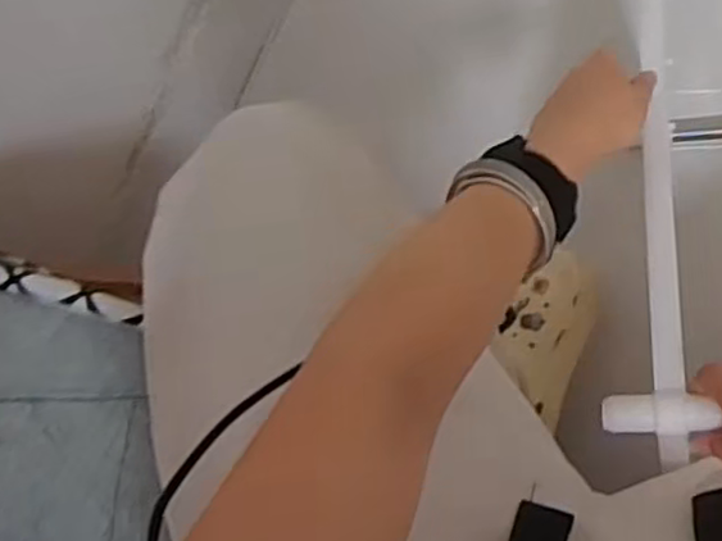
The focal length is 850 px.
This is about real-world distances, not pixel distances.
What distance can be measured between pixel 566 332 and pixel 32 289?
479 mm

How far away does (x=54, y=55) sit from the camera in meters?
0.908

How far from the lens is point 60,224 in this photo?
92.2cm

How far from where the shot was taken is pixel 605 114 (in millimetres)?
476

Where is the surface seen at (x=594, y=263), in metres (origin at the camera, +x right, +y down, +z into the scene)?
(0.237, -0.007, 0.832)

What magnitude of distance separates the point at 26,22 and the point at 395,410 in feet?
2.338

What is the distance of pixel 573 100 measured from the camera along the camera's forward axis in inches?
19.74

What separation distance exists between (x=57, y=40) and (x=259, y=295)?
0.448 metres

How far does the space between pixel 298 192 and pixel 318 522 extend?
0.368m

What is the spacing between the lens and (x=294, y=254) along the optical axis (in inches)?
24.68

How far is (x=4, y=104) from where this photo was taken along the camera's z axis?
866 mm

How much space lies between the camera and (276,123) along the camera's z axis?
0.608 m

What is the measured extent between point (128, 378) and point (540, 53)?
558 mm

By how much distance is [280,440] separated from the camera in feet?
1.007

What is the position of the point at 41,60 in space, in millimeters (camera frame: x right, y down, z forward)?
(-305, -206, 897)

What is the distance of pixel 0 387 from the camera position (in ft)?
1.962

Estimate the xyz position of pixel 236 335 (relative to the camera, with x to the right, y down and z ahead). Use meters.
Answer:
(-0.082, 0.045, 0.608)

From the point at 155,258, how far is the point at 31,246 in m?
0.383
